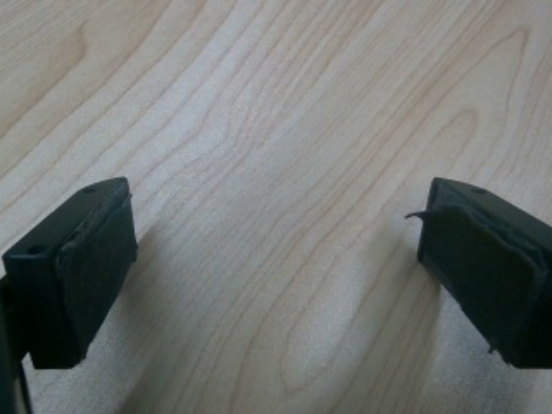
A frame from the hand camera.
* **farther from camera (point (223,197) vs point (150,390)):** Point (223,197).
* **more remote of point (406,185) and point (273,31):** Point (273,31).
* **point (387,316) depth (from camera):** 0.098m.
